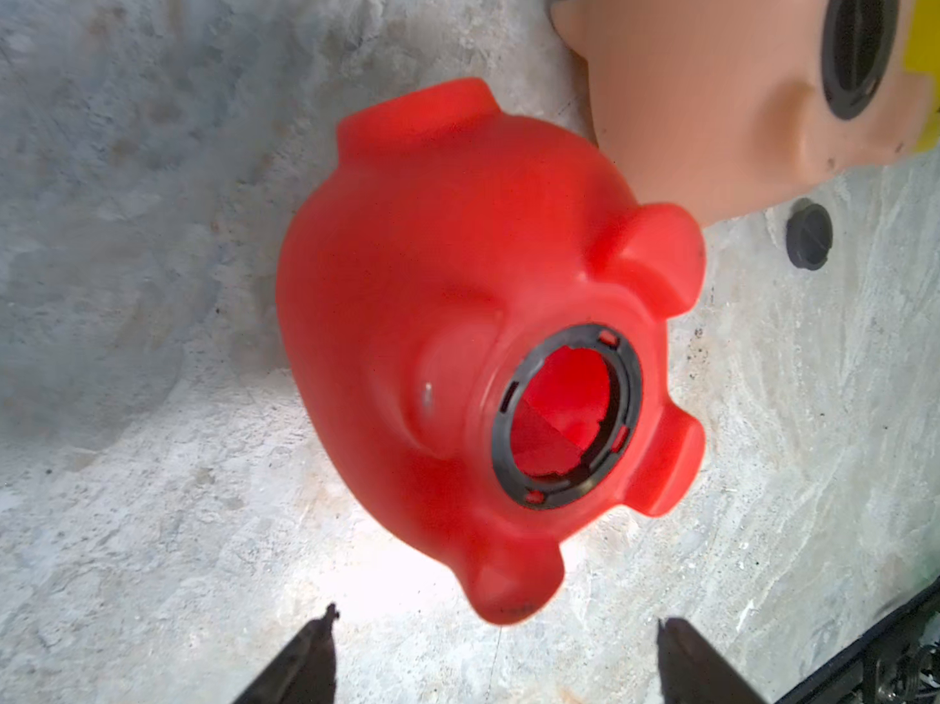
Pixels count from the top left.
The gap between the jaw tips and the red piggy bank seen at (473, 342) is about 0.060 m.
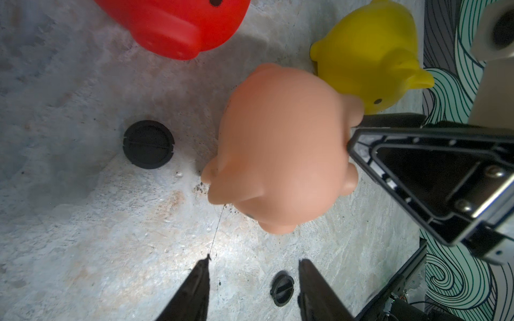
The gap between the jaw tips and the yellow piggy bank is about 0.223 m.
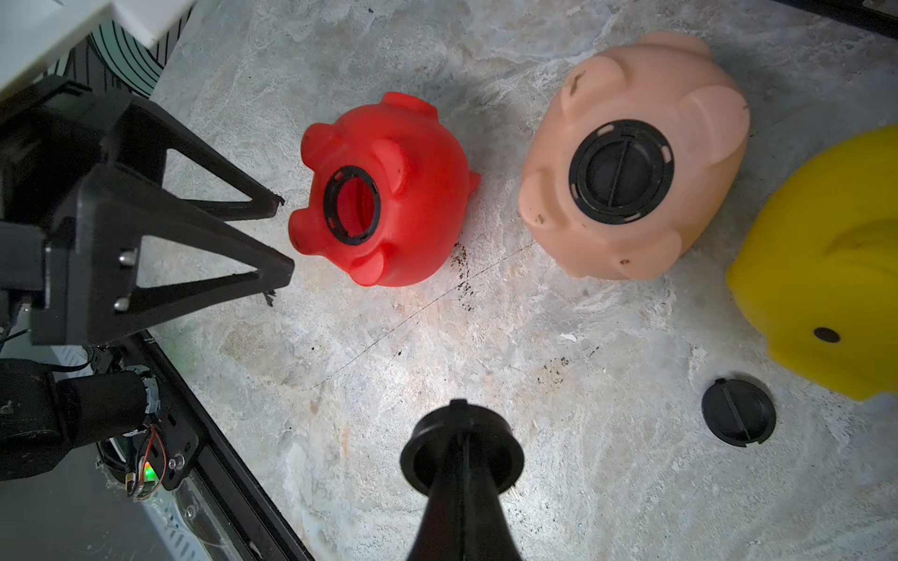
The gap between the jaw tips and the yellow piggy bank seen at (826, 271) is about 0.162 m.
